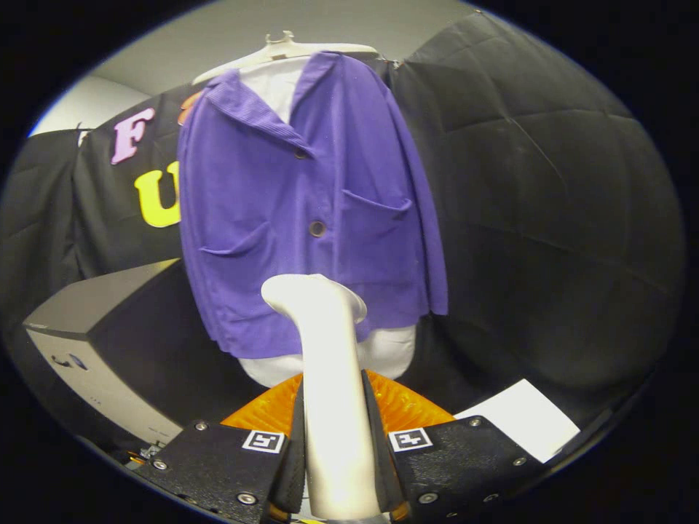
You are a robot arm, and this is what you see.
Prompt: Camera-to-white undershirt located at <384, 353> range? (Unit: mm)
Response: 386mm.

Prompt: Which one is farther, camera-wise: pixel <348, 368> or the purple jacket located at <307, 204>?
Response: The purple jacket located at <307, 204>.

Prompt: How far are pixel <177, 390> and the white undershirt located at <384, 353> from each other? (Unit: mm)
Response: 374mm.

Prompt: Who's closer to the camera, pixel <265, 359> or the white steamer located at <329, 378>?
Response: The white steamer located at <329, 378>.

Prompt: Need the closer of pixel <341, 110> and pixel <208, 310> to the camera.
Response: Pixel <341, 110>.

